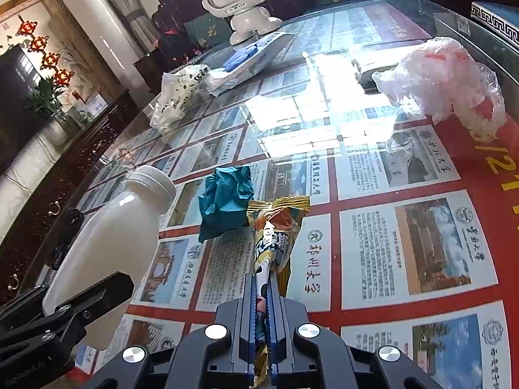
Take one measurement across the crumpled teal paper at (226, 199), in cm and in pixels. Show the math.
Real size: about 5.1 cm
Opposite edges: (226, 167), (226, 232)
Size in pixels = 232 - 167 = 65 px
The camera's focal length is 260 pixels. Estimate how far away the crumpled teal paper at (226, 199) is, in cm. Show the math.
Depth = focal length * real size / size in pixels = 260 * 5.1 / 65 = 20.4 cm
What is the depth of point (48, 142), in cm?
160.3
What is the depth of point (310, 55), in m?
0.421
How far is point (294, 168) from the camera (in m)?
0.229
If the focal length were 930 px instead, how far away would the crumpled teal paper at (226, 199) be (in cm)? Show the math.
Depth = focal length * real size / size in pixels = 930 * 5.1 / 65 = 73.0 cm
